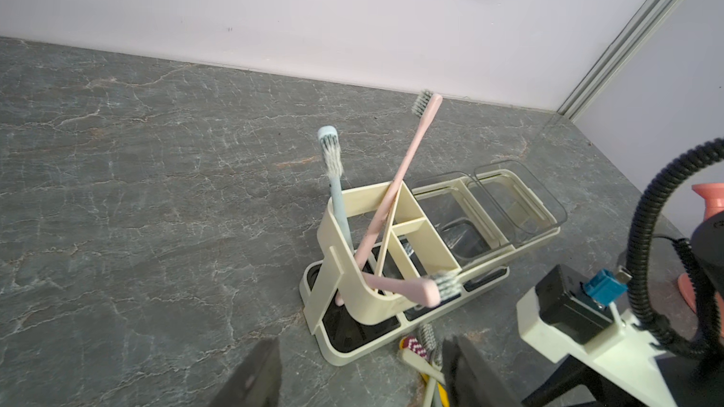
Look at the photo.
**Question:** For alignment with the cream toothbrush holder at x=341, y=260, what lateral step should the arm take?
**Answer:** left: 1.0 cm

